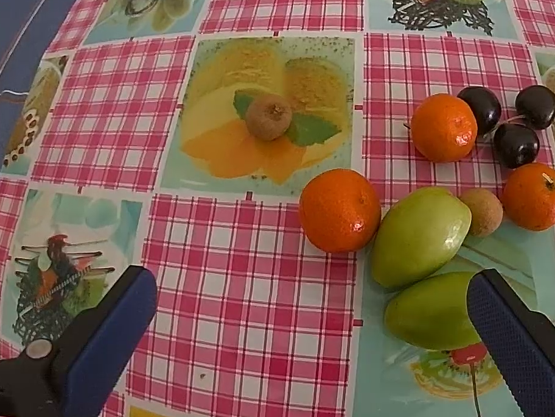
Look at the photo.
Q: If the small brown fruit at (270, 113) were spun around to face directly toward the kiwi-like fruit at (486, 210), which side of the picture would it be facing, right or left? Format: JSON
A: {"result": "right"}
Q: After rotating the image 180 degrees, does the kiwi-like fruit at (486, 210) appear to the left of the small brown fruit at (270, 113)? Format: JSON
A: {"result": "yes"}
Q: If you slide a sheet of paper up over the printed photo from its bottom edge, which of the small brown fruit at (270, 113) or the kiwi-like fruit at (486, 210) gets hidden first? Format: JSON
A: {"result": "the kiwi-like fruit"}
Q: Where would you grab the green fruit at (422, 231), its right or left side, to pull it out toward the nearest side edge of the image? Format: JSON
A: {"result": "right"}
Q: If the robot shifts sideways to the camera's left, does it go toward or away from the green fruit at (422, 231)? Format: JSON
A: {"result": "away from"}
